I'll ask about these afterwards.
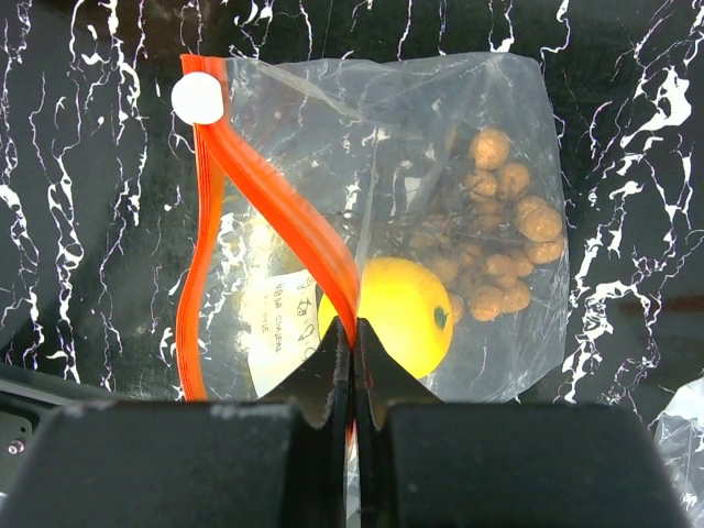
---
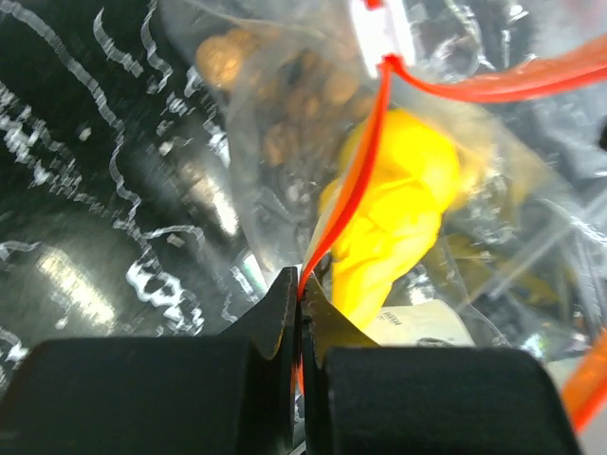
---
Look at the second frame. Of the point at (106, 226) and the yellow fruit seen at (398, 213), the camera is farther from the point at (106, 226).
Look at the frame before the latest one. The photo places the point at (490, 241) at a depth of 347 mm.
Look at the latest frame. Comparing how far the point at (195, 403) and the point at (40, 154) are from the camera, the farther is the point at (40, 154).
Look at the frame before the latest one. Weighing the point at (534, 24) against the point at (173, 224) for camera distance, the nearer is the point at (534, 24).
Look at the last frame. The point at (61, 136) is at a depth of 228 mm.
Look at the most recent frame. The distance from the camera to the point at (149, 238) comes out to 258 mm.
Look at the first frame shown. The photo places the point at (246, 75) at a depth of 344 mm.
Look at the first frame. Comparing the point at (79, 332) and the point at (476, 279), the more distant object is the point at (79, 332).
